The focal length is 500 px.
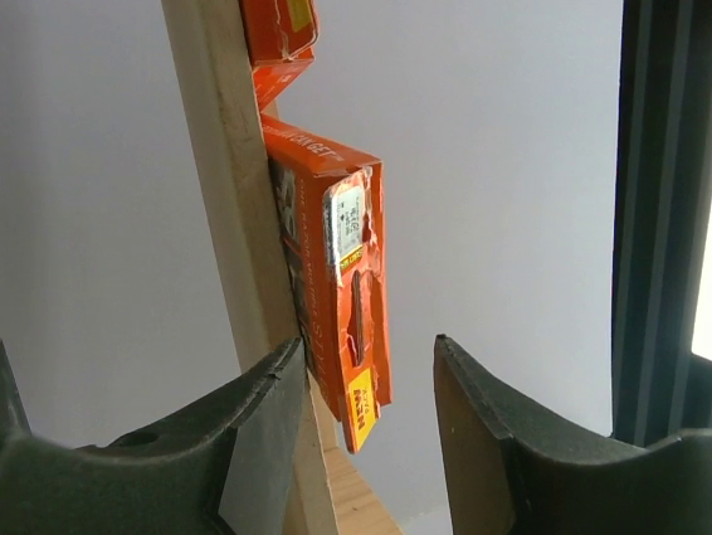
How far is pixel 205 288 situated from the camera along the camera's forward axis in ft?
1.692

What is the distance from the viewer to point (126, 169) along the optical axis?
1.541 feet

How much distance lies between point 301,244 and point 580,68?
1.925 ft

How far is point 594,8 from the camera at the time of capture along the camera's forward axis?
603 mm

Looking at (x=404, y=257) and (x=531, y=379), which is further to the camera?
(x=531, y=379)

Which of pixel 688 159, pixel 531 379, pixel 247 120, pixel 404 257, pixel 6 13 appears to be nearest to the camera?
pixel 247 120

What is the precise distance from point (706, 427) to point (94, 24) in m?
2.240

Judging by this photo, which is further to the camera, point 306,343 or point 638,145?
point 638,145

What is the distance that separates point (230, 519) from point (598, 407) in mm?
824

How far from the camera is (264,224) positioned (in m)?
0.199

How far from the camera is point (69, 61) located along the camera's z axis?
0.437 m

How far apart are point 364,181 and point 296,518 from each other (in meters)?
0.162

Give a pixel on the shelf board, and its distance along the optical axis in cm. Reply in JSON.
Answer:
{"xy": [235, 227], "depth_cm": 20.4}

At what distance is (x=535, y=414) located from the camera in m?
0.084

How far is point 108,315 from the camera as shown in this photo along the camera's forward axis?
488 millimetres

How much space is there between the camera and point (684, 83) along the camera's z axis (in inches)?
68.40

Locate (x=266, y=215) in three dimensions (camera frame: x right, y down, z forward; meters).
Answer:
(-0.036, -0.020, 0.199)

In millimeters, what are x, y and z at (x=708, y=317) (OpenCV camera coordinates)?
(1298, 184, 1751)
